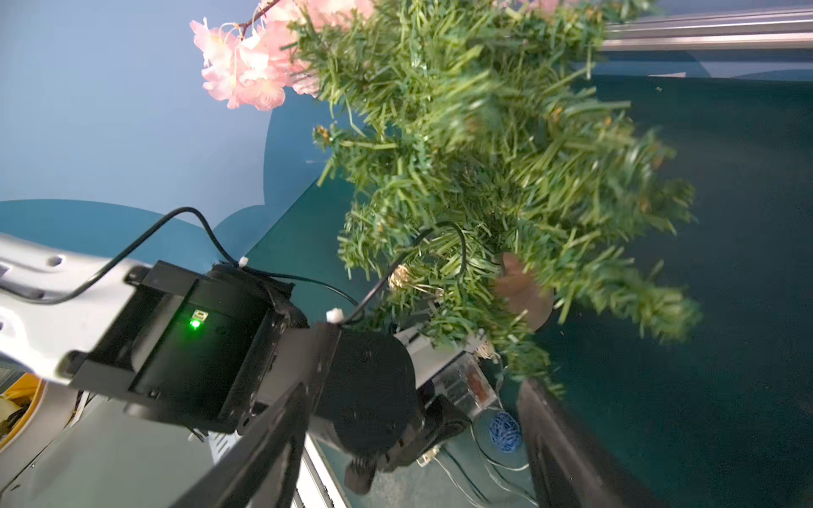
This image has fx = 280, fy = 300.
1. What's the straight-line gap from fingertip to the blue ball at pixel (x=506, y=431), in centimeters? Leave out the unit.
26.8
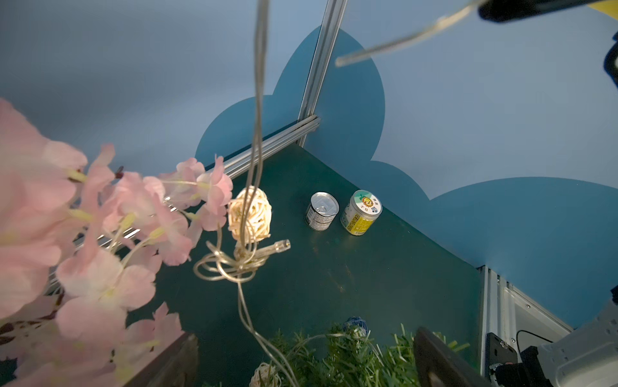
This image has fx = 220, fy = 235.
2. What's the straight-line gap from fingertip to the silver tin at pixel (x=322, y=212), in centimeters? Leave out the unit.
44.5
